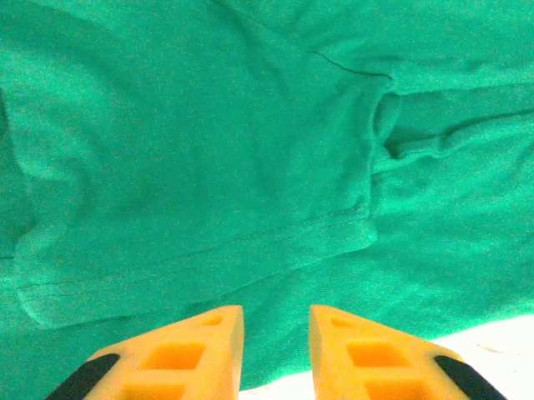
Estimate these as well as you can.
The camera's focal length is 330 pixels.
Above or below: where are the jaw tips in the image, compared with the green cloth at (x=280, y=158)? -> below
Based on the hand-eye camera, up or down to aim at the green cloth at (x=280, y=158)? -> up
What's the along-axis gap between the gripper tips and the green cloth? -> 9.2 cm
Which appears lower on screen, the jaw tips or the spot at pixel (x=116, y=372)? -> the spot at pixel (x=116, y=372)
